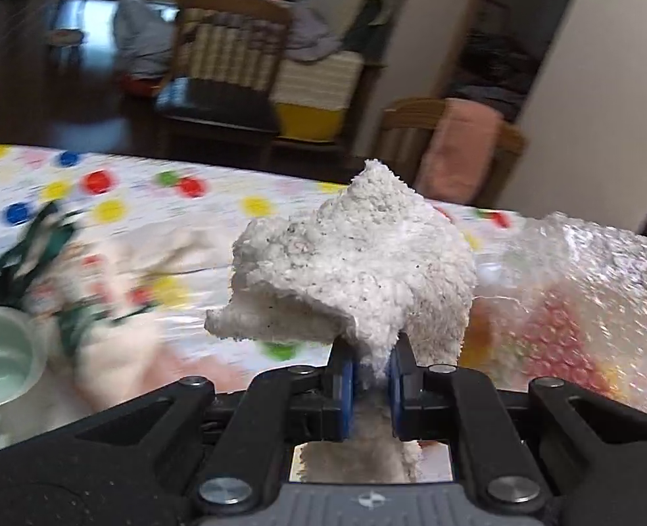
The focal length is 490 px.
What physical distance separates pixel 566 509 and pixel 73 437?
0.074m

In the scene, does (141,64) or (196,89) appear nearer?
(196,89)

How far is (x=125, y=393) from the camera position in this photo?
27.8 cm

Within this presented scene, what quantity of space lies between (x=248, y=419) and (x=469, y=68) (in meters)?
3.735

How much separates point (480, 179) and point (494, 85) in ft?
7.990

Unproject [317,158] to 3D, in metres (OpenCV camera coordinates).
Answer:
(-0.033, -0.488, 2.281)

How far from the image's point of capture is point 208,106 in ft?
5.218

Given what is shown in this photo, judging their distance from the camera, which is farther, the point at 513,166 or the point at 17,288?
the point at 513,166

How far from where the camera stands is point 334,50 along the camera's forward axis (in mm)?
1874

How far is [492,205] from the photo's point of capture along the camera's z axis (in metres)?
1.348

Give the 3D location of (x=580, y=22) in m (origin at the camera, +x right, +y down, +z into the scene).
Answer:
(0.642, -0.604, 1.012)

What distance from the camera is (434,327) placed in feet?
0.462

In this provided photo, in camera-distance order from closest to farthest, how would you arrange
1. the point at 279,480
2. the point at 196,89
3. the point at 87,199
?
1. the point at 279,480
2. the point at 87,199
3. the point at 196,89

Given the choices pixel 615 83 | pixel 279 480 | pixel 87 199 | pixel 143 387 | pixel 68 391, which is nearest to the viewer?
pixel 279 480

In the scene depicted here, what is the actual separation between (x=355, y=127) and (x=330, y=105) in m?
0.215

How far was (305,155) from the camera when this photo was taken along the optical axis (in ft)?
7.405

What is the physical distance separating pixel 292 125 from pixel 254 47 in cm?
39.1

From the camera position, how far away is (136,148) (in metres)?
2.032

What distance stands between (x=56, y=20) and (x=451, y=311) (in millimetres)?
3541

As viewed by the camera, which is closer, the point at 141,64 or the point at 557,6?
the point at 141,64

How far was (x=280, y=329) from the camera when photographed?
133 millimetres

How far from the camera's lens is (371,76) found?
81.22 inches

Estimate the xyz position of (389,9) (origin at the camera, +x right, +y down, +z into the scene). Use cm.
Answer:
(28.2, -114.0, 199.6)
